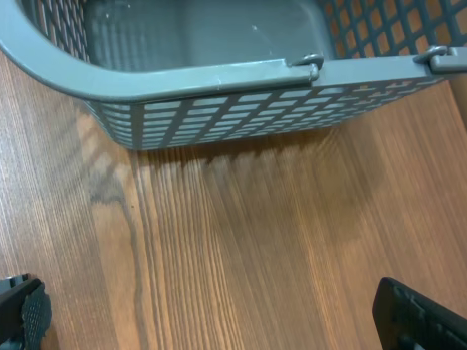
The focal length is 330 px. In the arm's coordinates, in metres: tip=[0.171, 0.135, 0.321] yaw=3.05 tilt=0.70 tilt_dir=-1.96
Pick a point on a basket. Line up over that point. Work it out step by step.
Basket: at (192, 71)
Going straight down, the gripper lands at: (148, 260)
Error right in the picture ≈ 0.004 m
Error up in the picture ≈ 0.107 m
Picture right, in the arm's axes = (cos(yaw), sin(yaw)) = (cos(3.05), sin(3.05)) = (-0.996, 0.091)
Picture up, in the arm's axes = (-sin(yaw), cos(yaw)) = (-0.091, -0.996)
Move = error right × picture right + error up × picture up = 0.004 × (-0.996, 0.091) + 0.107 × (-0.091, -0.996) = (-0.014, -0.106) m
Goal = tip + move = (0.171, 0.135) + (-0.014, -0.106) = (0.157, 0.029) m
Distance to move = √((-0.014)² + (-0.106)²) = 0.107 m
Lined up already (within 0.02 m)? 0.107 ≥ 0.02, so no
